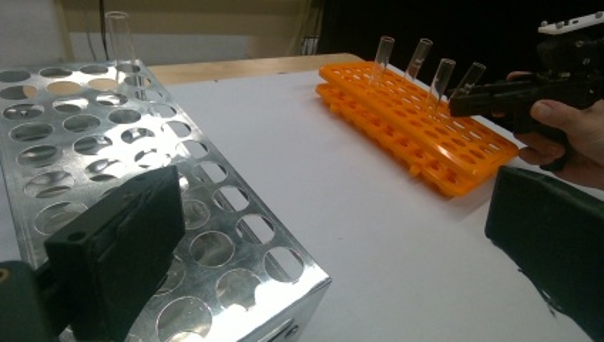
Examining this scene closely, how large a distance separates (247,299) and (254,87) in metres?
0.35

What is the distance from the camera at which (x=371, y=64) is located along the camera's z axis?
47.3 cm

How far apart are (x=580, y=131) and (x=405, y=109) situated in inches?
6.75

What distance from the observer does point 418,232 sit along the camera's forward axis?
0.28 metres

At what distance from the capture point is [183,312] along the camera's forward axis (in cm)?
11.5

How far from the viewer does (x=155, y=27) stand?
1407 millimetres

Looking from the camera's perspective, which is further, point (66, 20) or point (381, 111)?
point (66, 20)

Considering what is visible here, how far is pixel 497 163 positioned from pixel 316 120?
21.0cm

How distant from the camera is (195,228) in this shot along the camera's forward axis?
0.477 ft

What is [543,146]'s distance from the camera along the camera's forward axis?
350mm

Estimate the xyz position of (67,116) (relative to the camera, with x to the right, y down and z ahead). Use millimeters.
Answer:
(-142, -33, 186)

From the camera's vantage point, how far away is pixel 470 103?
0.35m

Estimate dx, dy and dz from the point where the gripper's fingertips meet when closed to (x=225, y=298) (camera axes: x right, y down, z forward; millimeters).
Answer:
(-40, 49, 12)

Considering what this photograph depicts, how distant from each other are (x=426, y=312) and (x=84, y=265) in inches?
8.99

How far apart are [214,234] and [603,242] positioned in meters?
0.13

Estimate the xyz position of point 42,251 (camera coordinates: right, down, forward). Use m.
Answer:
(-0.101, 0.031, 0.120)

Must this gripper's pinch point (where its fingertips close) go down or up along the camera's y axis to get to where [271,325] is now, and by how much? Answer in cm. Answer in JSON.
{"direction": "down", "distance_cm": 6.2}

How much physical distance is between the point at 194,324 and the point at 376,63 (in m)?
0.33

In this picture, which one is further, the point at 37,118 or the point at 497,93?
the point at 497,93

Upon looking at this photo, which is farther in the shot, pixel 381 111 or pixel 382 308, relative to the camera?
pixel 381 111

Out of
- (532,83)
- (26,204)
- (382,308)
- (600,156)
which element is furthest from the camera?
(532,83)

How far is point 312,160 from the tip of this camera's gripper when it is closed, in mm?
222

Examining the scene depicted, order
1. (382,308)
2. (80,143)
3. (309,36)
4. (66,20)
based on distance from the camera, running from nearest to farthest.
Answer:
(80,143) → (382,308) → (66,20) → (309,36)

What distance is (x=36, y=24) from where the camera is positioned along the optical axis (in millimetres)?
1988

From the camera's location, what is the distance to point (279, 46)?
185.4 cm

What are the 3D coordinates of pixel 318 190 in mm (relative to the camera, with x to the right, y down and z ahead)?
(16, 18, 299)

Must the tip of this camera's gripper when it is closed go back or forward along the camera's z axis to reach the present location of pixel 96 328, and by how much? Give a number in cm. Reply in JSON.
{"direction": "back", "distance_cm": 5.2}
